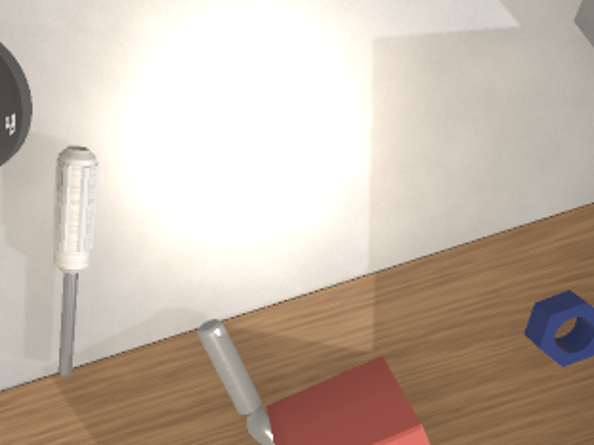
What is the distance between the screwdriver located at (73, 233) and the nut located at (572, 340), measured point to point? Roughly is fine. 21 cm.
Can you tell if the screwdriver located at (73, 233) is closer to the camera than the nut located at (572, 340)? Yep.
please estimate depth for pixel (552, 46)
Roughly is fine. 26 cm.
